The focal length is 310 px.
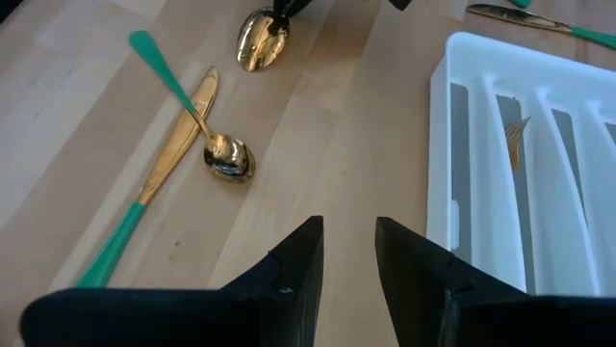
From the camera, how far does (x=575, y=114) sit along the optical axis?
0.310 meters

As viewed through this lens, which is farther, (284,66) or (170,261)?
(284,66)

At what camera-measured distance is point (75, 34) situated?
260 millimetres

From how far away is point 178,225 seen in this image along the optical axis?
22.8cm

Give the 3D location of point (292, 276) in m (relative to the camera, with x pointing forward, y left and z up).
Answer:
(0.064, 0.004, -0.020)

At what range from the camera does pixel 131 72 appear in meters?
0.258

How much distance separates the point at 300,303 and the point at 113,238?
20.8 cm

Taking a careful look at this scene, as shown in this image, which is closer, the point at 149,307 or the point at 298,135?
the point at 149,307

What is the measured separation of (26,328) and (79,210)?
0.736ft

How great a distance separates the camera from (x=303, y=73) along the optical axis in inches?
11.27

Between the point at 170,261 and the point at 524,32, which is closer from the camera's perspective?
the point at 170,261

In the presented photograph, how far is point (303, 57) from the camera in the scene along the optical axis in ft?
0.958

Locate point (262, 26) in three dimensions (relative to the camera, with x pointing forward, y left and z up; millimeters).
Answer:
(285, 44, 137)

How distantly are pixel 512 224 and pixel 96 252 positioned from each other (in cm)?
30.0

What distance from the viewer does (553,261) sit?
24.7cm

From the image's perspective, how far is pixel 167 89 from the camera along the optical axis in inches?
10.18

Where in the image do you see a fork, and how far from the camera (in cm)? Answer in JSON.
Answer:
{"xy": [517, 140], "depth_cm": 29.1}

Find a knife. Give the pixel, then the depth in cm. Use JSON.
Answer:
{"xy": [178, 145], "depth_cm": 24.5}

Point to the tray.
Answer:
(452,145)

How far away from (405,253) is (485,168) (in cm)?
22.7
